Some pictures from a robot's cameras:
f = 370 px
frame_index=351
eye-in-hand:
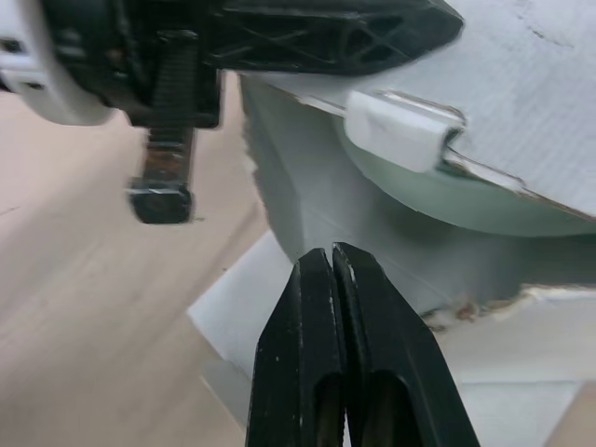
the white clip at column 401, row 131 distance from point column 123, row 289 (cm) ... 21.8
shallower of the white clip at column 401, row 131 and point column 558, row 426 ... white clip at column 401, row 131
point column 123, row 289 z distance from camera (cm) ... 24.6
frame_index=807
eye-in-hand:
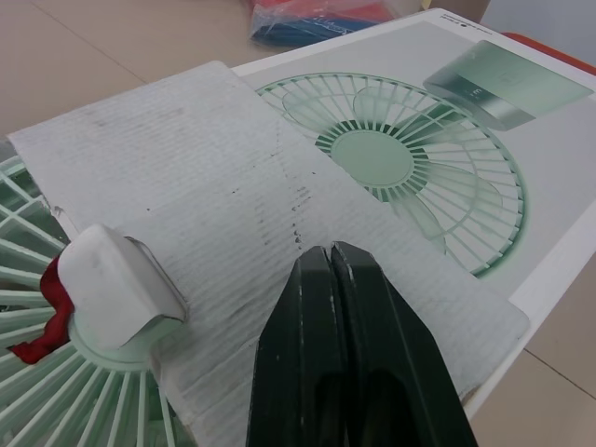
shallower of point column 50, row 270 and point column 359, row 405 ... point column 359, row 405
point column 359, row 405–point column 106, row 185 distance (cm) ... 10.0
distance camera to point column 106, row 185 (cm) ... 11.6
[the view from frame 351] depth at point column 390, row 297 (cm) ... 6.9
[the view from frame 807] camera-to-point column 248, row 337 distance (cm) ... 9.1
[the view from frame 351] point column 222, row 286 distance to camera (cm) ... 22.2
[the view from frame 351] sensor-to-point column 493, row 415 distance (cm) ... 14.4
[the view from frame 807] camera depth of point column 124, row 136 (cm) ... 13.0
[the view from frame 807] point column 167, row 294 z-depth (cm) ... 9.1
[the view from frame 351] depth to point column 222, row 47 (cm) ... 10.2
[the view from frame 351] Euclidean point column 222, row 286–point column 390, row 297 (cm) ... 16.7
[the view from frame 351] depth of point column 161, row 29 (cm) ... 10.0
